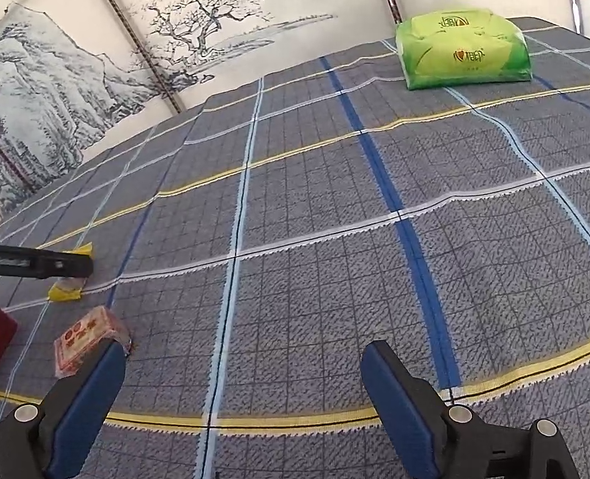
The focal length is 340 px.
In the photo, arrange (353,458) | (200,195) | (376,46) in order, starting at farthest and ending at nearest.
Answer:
(376,46) > (200,195) > (353,458)

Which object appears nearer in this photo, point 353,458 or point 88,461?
point 353,458

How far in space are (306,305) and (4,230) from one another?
2.481 feet

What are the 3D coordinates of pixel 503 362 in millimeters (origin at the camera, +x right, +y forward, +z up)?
(85, 111, -47)

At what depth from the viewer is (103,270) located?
0.259 metres

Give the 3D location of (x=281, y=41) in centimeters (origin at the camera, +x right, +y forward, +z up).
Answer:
(-1.3, 57.2, 37.6)

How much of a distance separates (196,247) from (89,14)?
632 millimetres

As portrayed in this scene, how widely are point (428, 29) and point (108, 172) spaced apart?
0.474 metres

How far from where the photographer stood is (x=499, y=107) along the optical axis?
0.233m

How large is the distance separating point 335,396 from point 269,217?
0.132 meters

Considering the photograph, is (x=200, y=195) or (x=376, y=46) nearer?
(x=200, y=195)

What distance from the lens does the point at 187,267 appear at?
22.1 cm

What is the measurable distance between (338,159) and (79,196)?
406 millimetres

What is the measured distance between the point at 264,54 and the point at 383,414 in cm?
65.0

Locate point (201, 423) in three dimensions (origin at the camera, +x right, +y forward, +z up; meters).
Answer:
(-0.040, 0.135, -0.084)

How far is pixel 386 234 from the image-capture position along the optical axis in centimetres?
18.2

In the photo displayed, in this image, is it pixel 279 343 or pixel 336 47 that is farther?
pixel 336 47

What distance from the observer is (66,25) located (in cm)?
48.9

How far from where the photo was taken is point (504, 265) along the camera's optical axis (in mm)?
141

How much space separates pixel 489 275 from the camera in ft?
0.461

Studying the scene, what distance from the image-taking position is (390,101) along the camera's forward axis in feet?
0.977

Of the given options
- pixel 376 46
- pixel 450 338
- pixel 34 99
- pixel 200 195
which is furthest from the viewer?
pixel 34 99

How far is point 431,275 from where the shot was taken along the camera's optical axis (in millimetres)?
154
